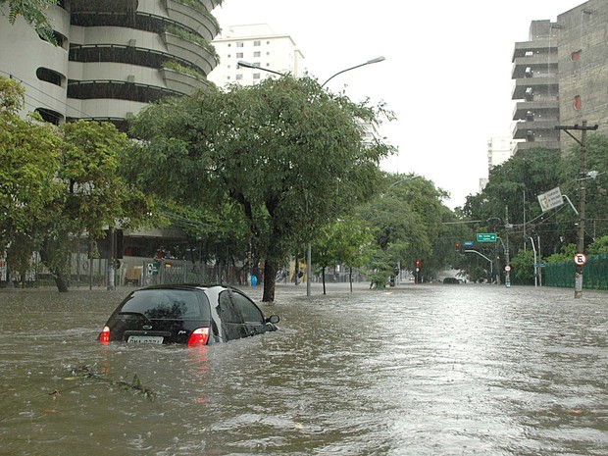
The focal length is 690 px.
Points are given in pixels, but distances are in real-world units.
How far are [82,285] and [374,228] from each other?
58.7 feet

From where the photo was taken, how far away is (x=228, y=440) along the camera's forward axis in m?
5.06

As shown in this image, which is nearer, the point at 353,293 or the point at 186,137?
the point at 186,137

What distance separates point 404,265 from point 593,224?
1847 cm

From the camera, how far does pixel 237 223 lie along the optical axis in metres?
28.1

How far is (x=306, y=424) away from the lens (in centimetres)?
566

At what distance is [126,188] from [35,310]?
13.1m

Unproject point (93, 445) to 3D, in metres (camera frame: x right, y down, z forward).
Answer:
(-1.48, 1.54, 4.90)

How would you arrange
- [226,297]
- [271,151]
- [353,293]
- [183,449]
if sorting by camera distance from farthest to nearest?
[353,293] > [271,151] > [226,297] > [183,449]

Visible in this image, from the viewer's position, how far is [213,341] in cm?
906

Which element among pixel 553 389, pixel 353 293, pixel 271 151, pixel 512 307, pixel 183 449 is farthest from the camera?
pixel 353 293

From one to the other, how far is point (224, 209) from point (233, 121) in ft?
16.4

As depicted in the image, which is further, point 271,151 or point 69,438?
point 271,151

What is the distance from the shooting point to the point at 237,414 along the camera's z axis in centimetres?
600

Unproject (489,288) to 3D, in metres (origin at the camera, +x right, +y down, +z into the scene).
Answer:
(16.41, 5.37, 61.28)

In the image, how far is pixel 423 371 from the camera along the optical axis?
8.79m

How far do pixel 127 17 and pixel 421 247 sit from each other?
1270 inches

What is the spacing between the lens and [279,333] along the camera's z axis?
41.1ft

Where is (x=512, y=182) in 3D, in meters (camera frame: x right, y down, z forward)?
(21.21, -4.59, 70.62)

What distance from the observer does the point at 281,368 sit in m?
8.80

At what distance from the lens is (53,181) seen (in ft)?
98.4

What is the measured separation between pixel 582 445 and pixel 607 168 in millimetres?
56735
